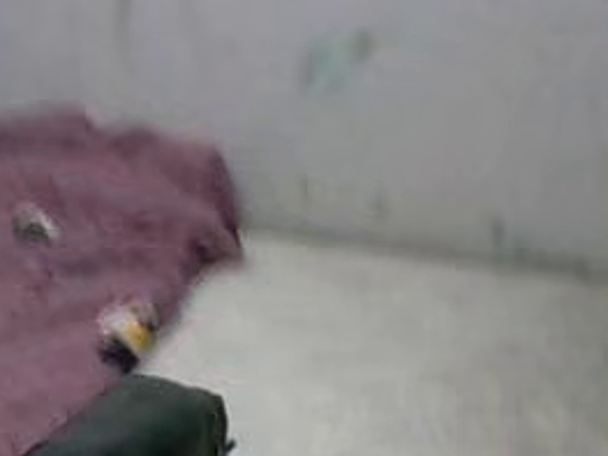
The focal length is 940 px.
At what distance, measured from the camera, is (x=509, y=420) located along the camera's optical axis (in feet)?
3.16

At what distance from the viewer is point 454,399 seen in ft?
3.29

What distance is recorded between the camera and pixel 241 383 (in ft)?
3.32

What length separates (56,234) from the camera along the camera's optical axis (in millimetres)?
1248

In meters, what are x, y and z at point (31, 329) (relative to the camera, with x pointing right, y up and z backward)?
(-0.281, -0.110, -1.039)

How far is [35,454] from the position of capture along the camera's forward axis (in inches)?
3.04

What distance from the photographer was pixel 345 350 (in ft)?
3.61

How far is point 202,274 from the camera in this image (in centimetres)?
128.7

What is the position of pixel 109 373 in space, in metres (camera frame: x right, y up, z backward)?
(-0.192, -0.148, -0.977)

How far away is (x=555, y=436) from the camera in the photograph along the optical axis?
936 mm

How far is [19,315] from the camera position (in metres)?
1.07
